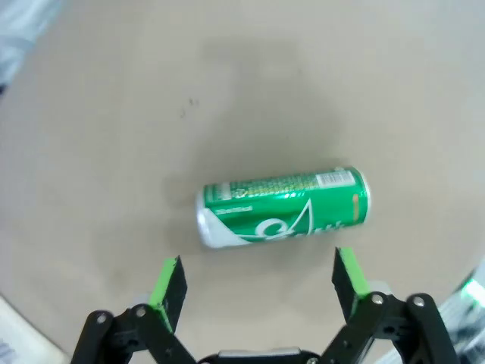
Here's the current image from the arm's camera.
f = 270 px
Need depth of pixel (75, 313) from the camera.
~27.5 cm

Need depth of pixel (318, 114) from the camera.
~23.1 cm

Need depth of the green can seen at (283, 205) from the camera.
~19.7 cm

Need depth of pixel (157, 112) from the camera.
~22.4 cm

Need depth of pixel (211, 171) from the camera.
~23.9 cm

